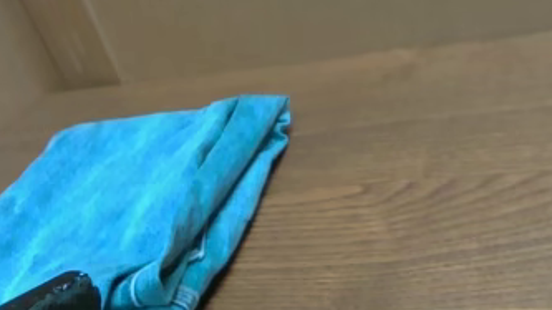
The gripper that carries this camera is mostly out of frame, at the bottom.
The bright blue cloth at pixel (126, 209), left of the hand or right of it?
Left, no doubt.

Would moving the gripper 37 cm in its pointing direction leave it still before the bright blue cloth?
No.

